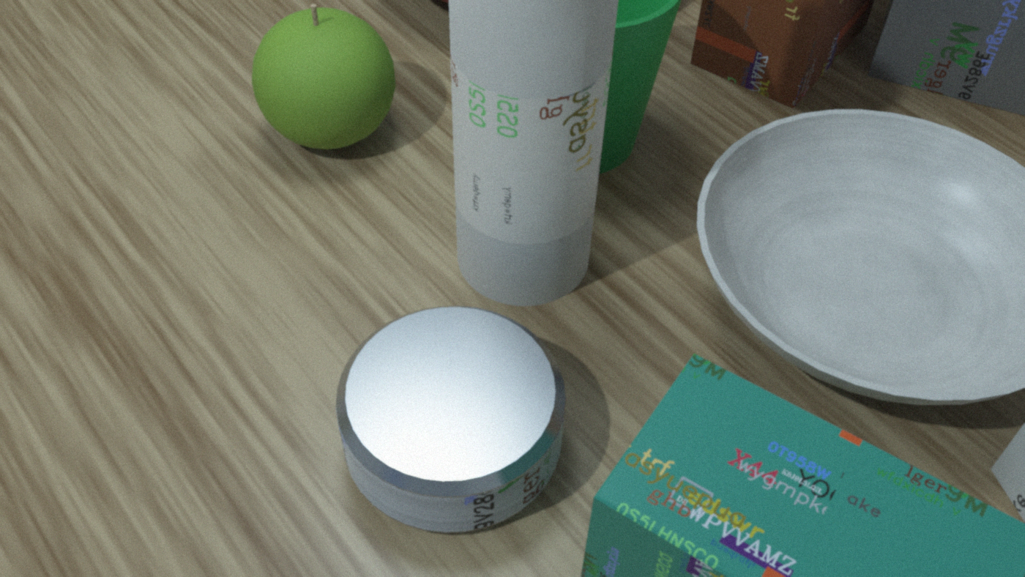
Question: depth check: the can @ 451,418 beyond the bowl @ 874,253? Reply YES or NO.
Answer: NO

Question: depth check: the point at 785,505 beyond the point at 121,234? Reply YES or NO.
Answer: NO

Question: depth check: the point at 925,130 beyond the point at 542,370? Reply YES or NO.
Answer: YES

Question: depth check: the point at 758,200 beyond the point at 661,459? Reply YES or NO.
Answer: YES

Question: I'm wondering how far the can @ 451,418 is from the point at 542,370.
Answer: roughly 1.6 in

